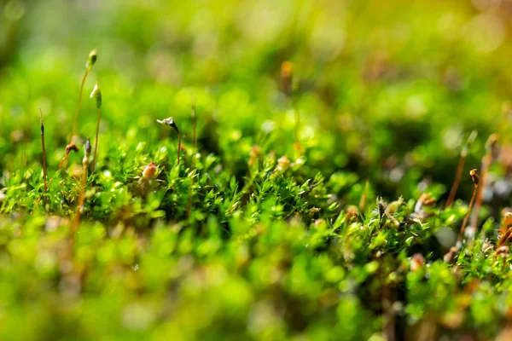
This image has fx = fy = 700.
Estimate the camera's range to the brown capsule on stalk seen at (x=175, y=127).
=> 8.4 cm
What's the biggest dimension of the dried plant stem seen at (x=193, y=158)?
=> 1.5 cm
